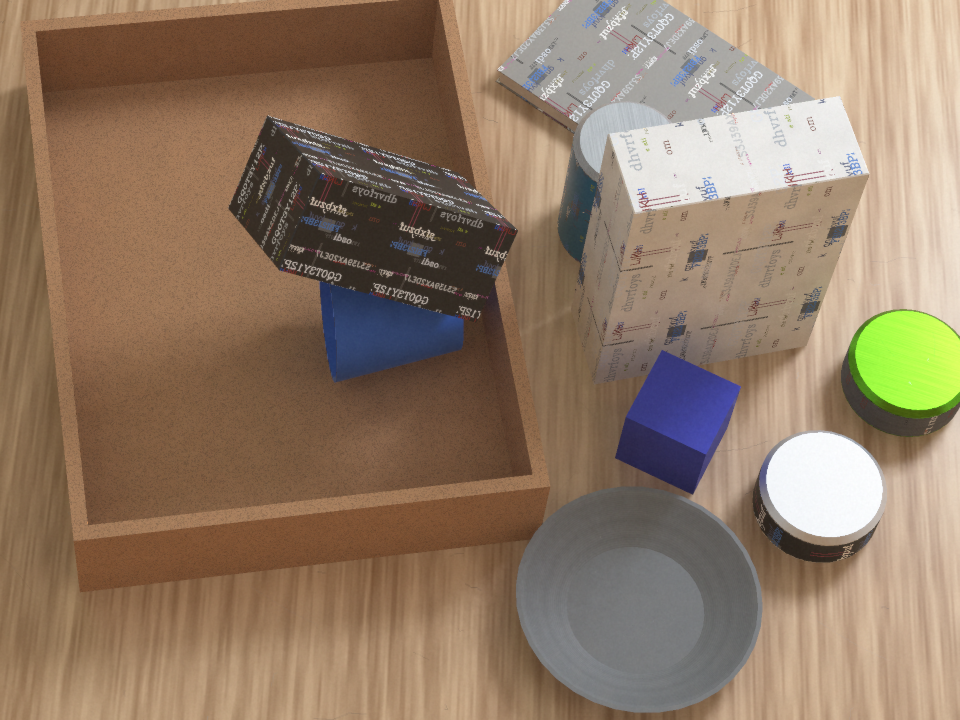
the block near (x=677, y=422) camera distance: 1.7 m.
the can near (x=819, y=496)–the box near (x=371, y=220) distance: 0.4 m.
the surface at (x=254, y=300) camera range: 1.8 m.
